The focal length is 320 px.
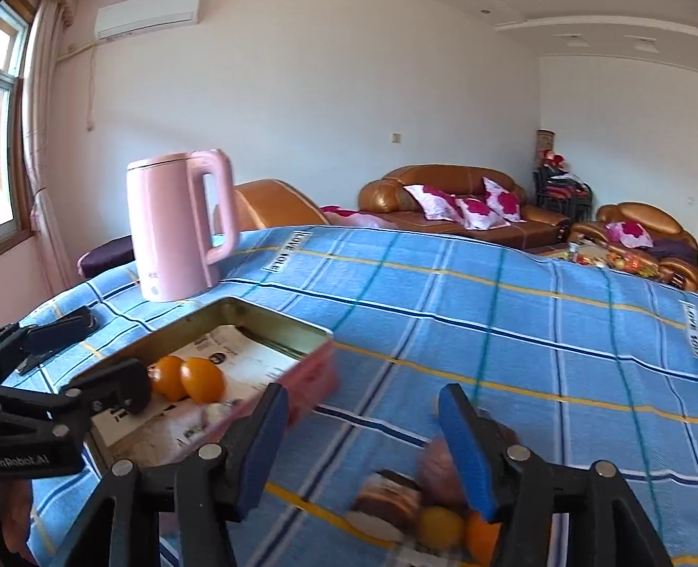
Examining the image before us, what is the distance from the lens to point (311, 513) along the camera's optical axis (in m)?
0.14

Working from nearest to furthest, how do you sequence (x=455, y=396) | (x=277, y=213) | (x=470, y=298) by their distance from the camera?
(x=455, y=396) → (x=470, y=298) → (x=277, y=213)

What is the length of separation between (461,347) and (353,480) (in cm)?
17.3

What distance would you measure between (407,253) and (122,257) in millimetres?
1680

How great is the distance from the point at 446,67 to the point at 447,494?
11.524 feet

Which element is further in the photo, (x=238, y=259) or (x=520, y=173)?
(x=520, y=173)

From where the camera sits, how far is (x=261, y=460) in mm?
77

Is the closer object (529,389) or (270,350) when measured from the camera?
(529,389)

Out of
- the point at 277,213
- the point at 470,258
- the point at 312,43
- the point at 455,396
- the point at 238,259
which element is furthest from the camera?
the point at 312,43

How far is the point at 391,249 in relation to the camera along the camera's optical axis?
43.9cm

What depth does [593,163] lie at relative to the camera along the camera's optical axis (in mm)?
2891

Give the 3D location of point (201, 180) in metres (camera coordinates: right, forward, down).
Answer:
(-0.215, 0.409, -0.153)

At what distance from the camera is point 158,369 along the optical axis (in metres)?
0.23

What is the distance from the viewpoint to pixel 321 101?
2230 millimetres

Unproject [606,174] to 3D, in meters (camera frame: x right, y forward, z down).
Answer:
(3.124, 2.770, -1.427)

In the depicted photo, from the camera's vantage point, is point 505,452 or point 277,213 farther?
point 277,213

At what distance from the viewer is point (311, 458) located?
0.18 m

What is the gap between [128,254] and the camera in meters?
1.45

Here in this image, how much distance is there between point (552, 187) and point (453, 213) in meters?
1.94

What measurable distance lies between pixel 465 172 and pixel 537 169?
135.2cm

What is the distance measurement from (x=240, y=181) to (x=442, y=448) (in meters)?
2.37

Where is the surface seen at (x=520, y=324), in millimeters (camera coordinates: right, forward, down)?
(185, 305, 42)

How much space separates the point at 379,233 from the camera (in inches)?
18.69
